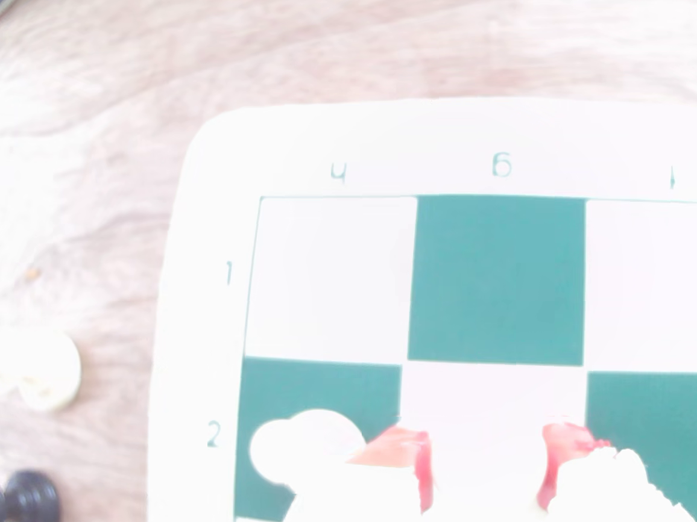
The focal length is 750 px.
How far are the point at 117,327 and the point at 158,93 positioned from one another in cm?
6.5

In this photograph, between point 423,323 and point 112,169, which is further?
point 112,169

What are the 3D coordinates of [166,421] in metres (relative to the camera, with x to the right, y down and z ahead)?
(-0.045, 0.037, 0.168)

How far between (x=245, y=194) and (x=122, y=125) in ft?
0.162

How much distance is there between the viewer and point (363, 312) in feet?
0.530

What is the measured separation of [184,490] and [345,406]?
1.78 inches

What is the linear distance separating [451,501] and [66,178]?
13.8 centimetres

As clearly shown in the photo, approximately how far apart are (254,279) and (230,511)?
54 millimetres

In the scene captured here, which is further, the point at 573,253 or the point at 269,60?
the point at 269,60

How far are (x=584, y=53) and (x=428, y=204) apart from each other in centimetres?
5.3

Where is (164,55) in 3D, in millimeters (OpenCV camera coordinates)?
(-55, -59, 198)

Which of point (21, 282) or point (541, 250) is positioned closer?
point (541, 250)

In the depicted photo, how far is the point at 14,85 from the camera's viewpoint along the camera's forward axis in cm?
21.7

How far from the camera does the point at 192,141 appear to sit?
18.7cm

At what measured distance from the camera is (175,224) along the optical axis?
0.181 m

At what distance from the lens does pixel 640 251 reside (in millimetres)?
148

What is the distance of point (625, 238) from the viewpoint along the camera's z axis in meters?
0.150

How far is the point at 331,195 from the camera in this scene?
0.171 meters

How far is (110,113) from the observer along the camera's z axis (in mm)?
198

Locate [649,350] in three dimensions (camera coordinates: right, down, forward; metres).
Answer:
(0.061, 0.018, 0.143)

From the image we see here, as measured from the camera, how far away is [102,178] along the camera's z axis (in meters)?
0.193
